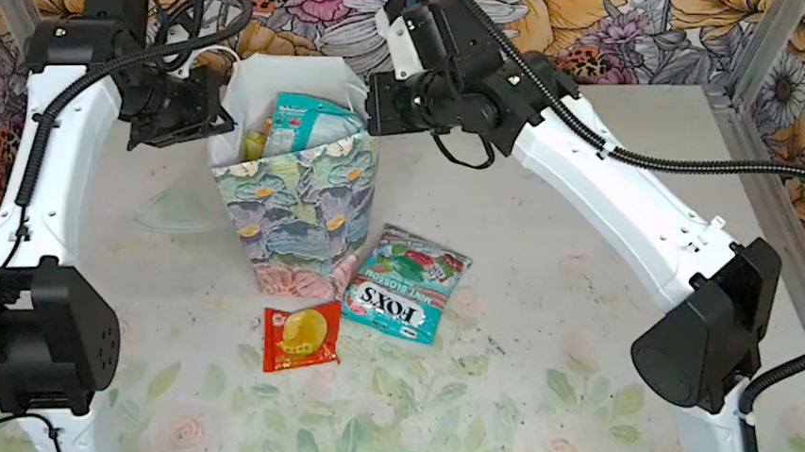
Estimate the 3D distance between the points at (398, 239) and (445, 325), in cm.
13.7
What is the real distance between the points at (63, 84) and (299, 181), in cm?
29.7
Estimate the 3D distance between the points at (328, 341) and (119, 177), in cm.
44.3
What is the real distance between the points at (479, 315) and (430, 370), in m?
0.105
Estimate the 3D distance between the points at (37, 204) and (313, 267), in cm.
45.0
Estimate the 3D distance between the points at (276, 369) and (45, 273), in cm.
47.4
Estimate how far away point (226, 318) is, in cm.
97.0
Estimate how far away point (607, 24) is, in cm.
118.2
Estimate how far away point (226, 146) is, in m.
0.848
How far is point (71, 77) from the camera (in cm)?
58.2
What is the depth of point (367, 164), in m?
0.836
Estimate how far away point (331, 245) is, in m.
0.889
